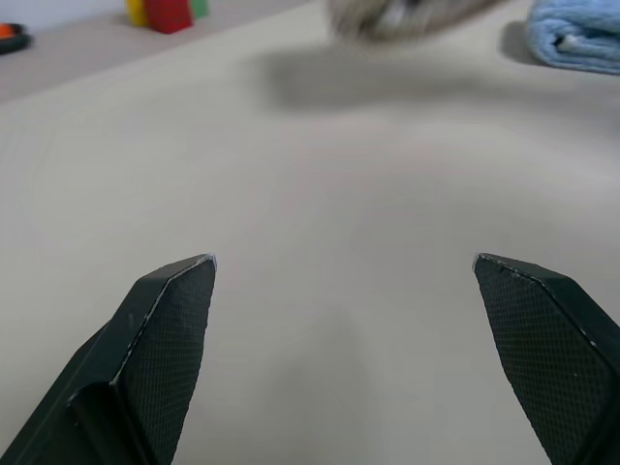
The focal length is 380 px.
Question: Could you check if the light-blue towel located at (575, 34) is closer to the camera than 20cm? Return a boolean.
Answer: False

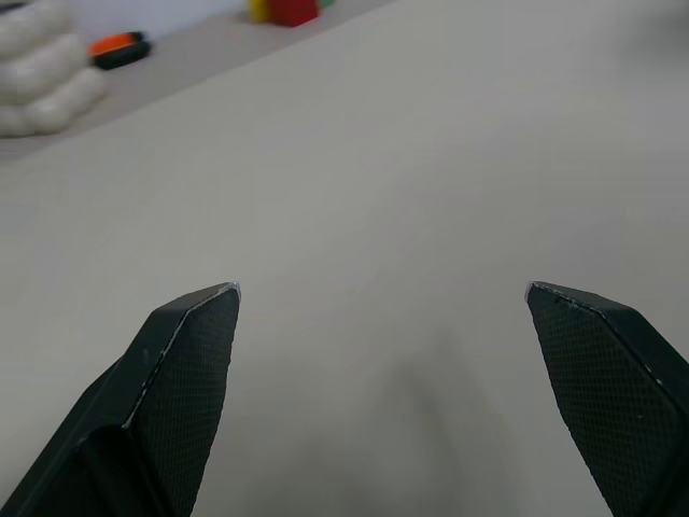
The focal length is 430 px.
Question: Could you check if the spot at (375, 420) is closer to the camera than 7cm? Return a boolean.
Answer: False

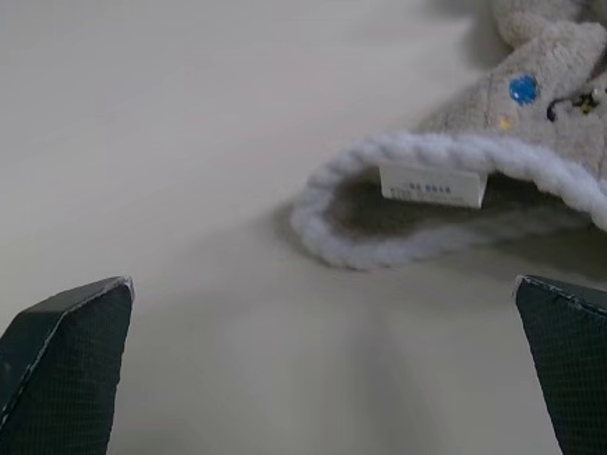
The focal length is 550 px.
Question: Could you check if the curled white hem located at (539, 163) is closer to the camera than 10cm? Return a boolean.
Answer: False

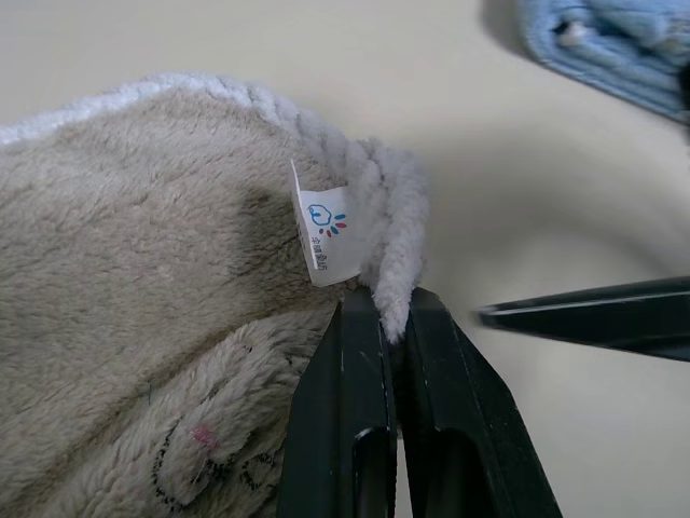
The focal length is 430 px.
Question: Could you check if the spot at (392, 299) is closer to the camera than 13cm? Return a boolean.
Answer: True

